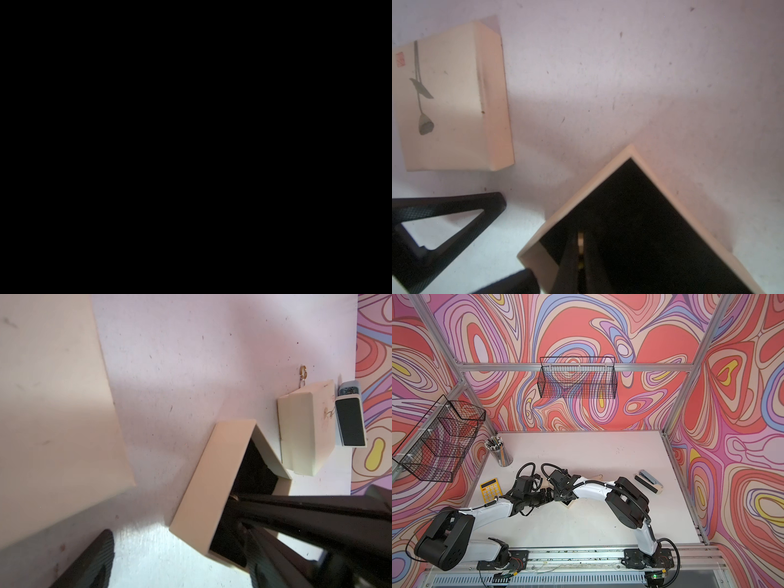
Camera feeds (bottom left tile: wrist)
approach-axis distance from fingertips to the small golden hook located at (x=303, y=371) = 21 cm.
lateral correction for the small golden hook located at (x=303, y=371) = Right.
